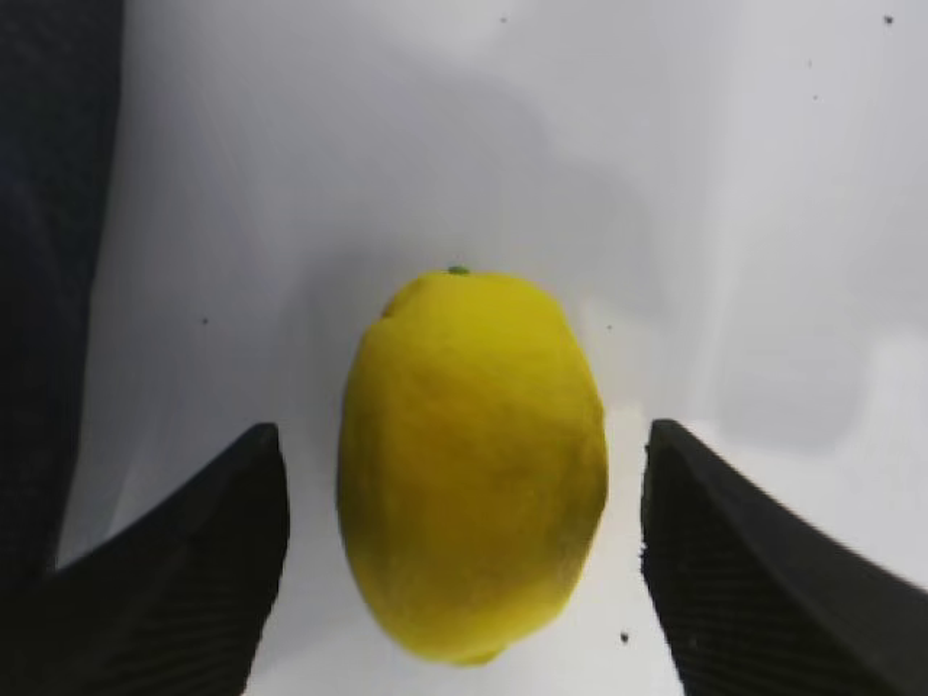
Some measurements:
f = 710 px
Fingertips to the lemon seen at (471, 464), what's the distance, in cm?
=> 1.5 cm.
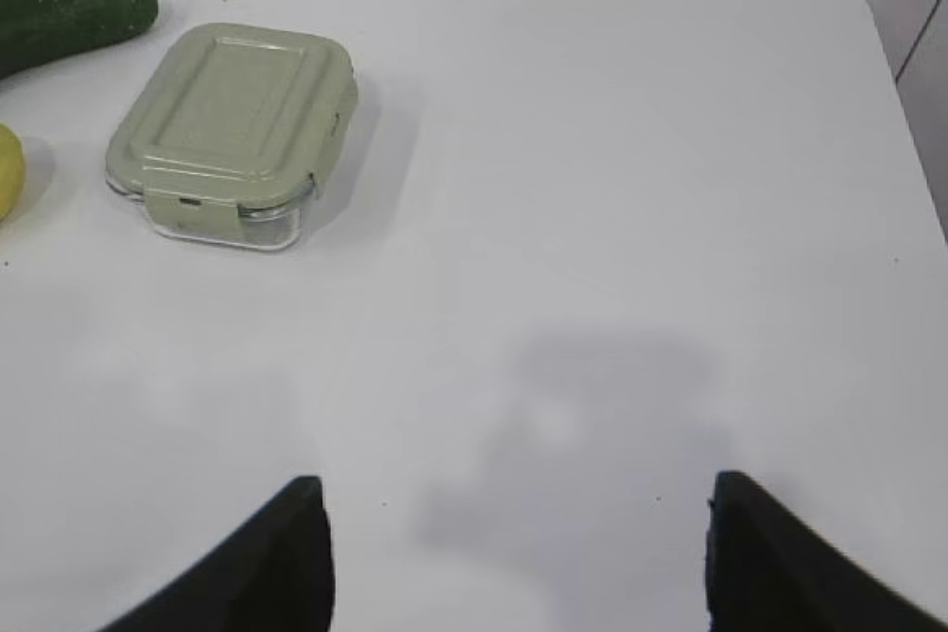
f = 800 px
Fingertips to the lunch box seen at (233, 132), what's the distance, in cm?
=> 35.1 cm.
